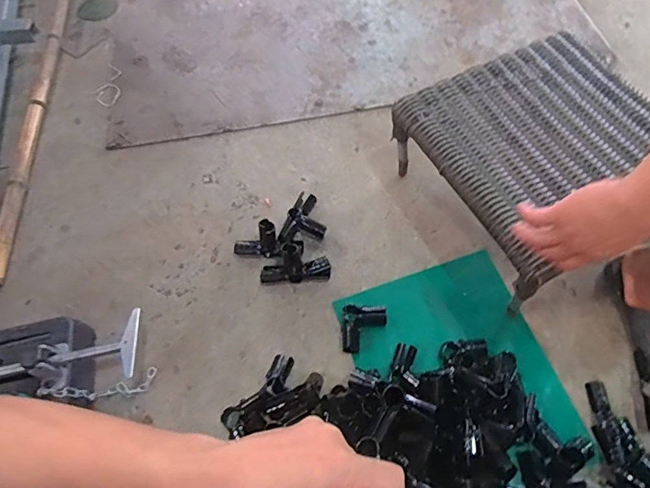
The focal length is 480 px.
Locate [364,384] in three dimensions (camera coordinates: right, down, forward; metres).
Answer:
(0.063, 0.221, 0.749)

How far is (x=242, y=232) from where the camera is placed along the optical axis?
0.976 metres

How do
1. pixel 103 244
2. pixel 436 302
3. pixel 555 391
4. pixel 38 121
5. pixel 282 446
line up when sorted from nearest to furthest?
pixel 282 446
pixel 555 391
pixel 436 302
pixel 103 244
pixel 38 121

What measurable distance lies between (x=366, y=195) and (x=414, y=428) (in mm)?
496

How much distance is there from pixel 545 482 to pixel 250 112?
93.3 cm

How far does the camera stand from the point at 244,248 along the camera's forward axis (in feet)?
3.103

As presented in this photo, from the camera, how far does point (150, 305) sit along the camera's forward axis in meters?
0.913

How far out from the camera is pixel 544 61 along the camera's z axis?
0.873 m

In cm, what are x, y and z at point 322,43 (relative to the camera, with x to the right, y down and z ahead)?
(-0.4, -51.0, 122.1)

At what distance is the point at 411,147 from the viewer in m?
1.053

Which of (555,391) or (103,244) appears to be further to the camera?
(103,244)

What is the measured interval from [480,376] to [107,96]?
103.5 cm

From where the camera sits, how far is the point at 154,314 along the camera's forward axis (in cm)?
90.6

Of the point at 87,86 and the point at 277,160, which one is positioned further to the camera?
the point at 87,86

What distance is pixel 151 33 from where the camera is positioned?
129.0cm

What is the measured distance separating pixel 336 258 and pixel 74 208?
55.0 cm

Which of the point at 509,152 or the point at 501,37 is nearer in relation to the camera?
the point at 509,152

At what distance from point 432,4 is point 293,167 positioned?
63.8cm

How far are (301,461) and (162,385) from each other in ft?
1.907

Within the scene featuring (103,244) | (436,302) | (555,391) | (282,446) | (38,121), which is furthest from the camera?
(38,121)

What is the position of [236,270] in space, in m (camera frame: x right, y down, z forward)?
(-0.168, 0.052, 0.935)

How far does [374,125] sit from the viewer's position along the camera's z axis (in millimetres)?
1090

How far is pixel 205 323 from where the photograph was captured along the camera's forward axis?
89.4 cm
